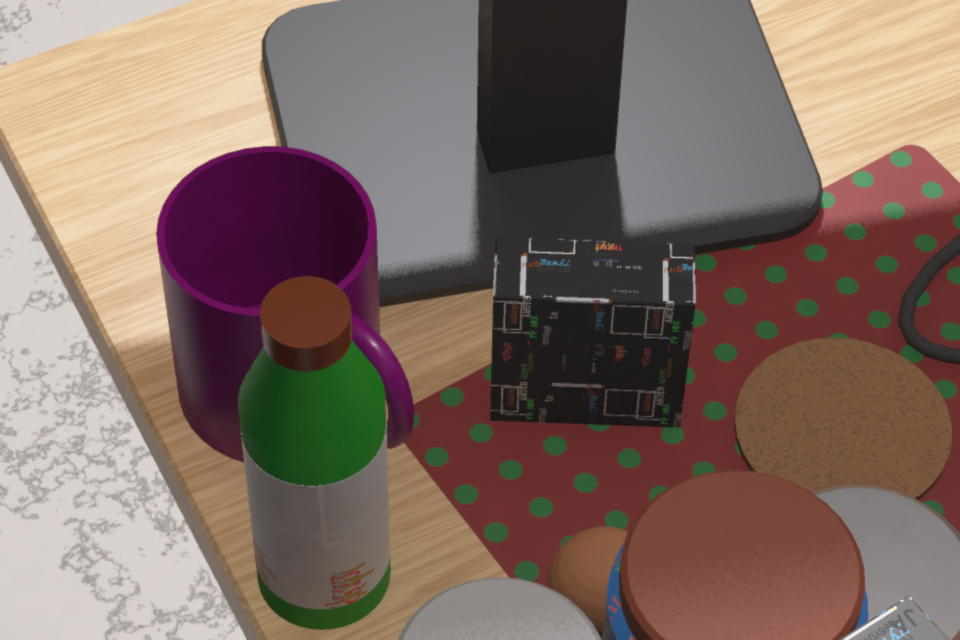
est. distance the mug located at (250,250) to the coaster located at (843,418) = 24.4 centimeters
camera-to-spot at pixel (725,9) distance = 114.2 centimeters
depth of the mug located at (250,250) = 101.8 centimeters
more distant of the spot at pixel (413,87) / the bottle located at (316,460) = the spot at pixel (413,87)
the box located at (591,331) depth (from camera) = 96.7 centimeters
the coaster located at (843,418) depth = 101.4 centimeters
range to the spot at pixel (728,462) = 100.5 centimeters
the spot at pixel (396,202) depth (from camera) = 107.2 centimeters
